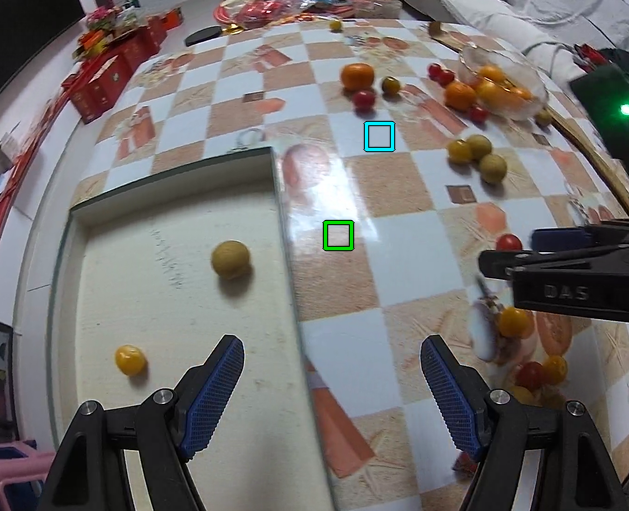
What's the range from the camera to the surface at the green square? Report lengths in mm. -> 205 mm.
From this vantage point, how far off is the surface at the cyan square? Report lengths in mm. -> 247 mm.
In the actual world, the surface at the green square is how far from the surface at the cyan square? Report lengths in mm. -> 115 mm.
